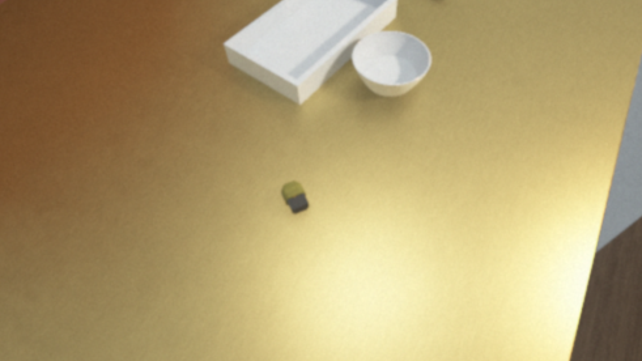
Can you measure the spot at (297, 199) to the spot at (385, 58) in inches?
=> 8.7 inches
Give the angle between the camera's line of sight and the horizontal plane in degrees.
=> 58°
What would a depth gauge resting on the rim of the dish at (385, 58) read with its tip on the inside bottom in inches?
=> 1.0 inches
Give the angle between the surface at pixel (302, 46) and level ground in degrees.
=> 0°
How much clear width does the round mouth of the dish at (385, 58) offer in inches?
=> 3.4 inches
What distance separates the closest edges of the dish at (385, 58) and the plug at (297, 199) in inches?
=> 5.5 inches
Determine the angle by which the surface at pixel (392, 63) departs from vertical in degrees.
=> 89°
